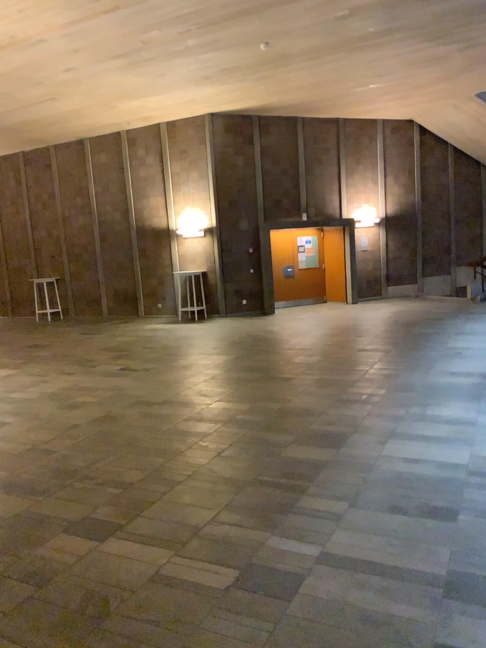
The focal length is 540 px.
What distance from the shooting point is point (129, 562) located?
2742mm

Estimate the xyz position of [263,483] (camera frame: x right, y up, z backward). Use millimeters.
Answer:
(142, -1106, -3562)

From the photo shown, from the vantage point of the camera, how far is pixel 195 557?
9.02ft

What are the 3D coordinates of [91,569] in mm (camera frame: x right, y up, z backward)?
(-758, -1270, -2697)

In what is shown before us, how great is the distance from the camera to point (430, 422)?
14.7 ft

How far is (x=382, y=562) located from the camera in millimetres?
2592

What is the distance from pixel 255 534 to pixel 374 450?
1401mm

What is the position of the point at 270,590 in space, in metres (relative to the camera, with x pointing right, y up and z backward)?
(0.13, -1.24, -2.44)

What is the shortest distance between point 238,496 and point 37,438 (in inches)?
88.9

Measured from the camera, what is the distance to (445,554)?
2.61 metres

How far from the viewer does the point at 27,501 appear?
350 centimetres

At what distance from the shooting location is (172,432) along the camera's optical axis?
470 centimetres

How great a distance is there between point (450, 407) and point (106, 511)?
3.13 metres

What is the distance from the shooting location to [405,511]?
3.05 metres

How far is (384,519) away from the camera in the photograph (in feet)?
9.79
